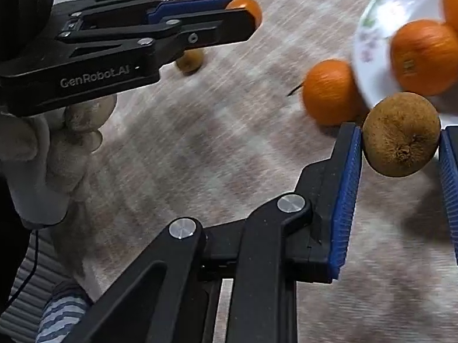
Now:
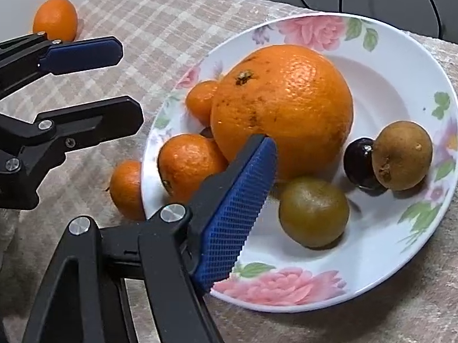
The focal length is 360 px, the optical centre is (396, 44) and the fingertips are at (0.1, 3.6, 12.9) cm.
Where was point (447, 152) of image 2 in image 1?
out of view
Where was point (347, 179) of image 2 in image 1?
out of view
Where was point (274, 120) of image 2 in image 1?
out of view
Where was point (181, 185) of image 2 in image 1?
[431, 62]
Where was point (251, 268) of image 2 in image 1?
out of view
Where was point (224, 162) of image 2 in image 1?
out of view
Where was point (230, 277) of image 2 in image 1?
out of view
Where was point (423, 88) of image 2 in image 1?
out of view
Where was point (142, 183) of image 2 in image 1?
[355, 76]
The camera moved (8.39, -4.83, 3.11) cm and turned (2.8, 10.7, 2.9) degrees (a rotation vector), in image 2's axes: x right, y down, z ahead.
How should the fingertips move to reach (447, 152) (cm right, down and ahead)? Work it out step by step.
In image 1: out of view, so can't triangulate
Depth by eye ≈ 15.5 cm
Right of the camera ≈ 2.3 cm
Down from the camera ≈ 4.8 cm
Offset = (right, down, depth) − fingertips = (2.3, 4.8, 15.5) − (0.1, 3.6, 12.9) = (2.2, 1.2, 2.6) cm
Between the fingers? no
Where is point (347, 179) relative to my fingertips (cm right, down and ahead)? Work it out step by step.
In image 1: out of view, so can't triangulate
Depth by eye ≈ 17.5 cm
Right of the camera ≈ -2.5 cm
Down from the camera ≈ 7.0 cm
Offset = (right, down, depth) − fingertips = (-2.5, 7.0, 17.5) − (0.1, 3.6, 12.9) = (-2.6, 3.4, 4.6) cm
Between the fingers? no
